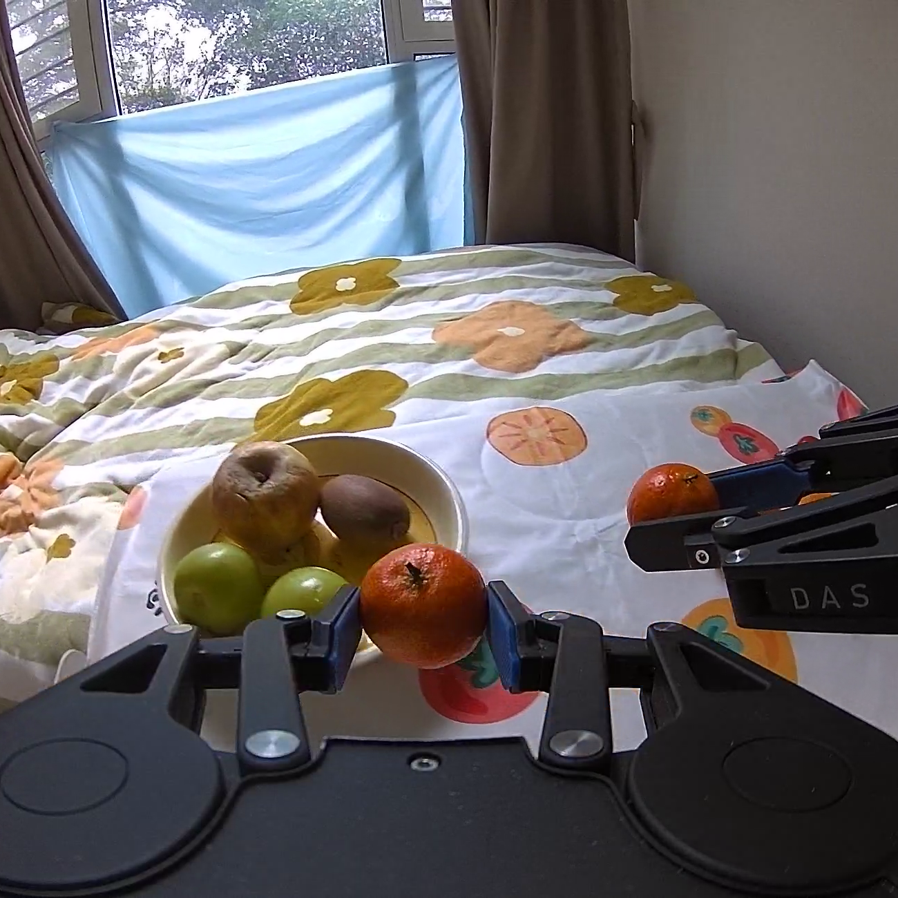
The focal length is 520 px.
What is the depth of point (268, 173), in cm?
130.9
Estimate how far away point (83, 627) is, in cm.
50.2
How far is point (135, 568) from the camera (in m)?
0.335
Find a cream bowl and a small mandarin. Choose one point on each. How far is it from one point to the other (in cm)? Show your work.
Cream bowl: pixel (450, 493), depth ~ 32.4 cm
Small mandarin: pixel (423, 605), depth ~ 13.3 cm
Offset across the image ~ 2.9 cm
Depth offset = 32.4 - 13.3 = 19.1 cm
Straight-line distance = sqrt(offset across the image**2 + depth offset**2) = sqrt(2.9**2 + 19.1**2) = 19.3 cm
